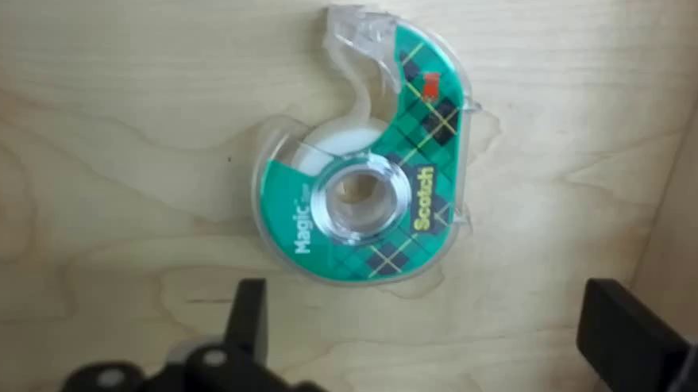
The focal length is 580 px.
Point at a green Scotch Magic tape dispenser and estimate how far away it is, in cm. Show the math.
Position in the image: (359, 176)
Opposite edges: (343, 283), (393, 16)
Apparent span = sqrt((393 - 343)**2 + (283 - 16)**2) = 272 px
Physical span ~ 9.6 cm
Distance from the camera = focal length * physical span / apparent span = 580 * 9.6 / 272 = 20.5 cm
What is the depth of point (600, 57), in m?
0.208
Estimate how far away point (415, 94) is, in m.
0.199
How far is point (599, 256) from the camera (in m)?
0.245
